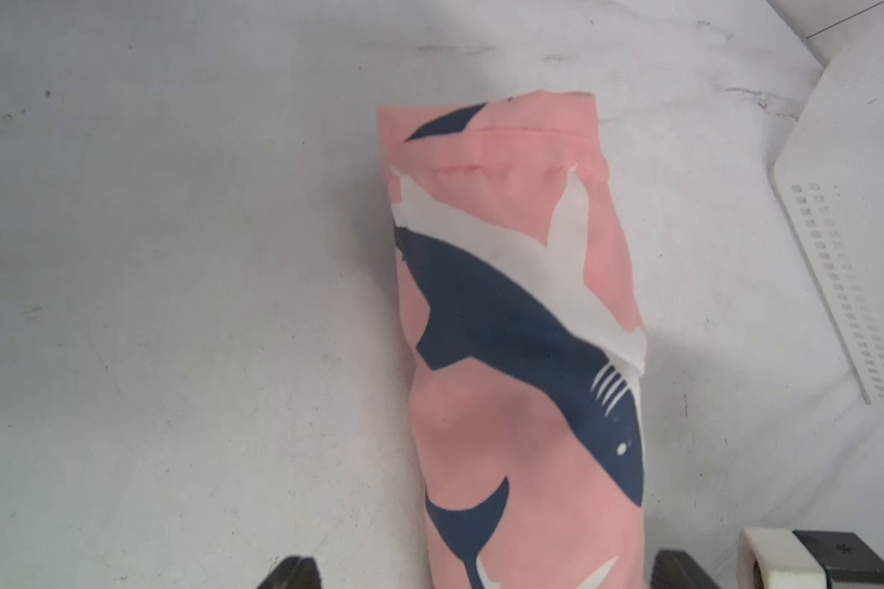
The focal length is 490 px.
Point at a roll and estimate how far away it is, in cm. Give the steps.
Location: (520, 386)
Endpoints: (412, 429), (638, 406)
Apparent size = sqrt((638 - 412)^2 + (429 - 406)^2) = 227 px
Real size: about 7.3 cm
Distance from the camera = focal length * real size / apparent size = 490 * 7.3 / 227 = 15.8 cm
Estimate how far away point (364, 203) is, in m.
0.199
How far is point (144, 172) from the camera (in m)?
0.157
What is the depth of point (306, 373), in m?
0.182
